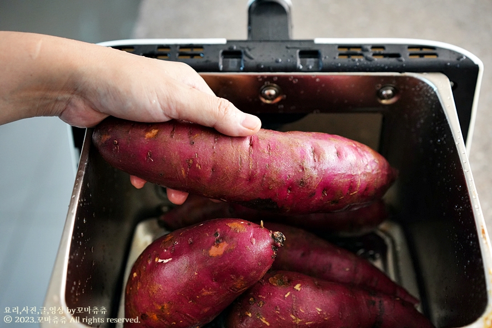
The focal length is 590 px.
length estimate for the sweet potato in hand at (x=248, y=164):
20.0 centimeters.
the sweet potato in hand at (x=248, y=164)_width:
4.7 centimeters.
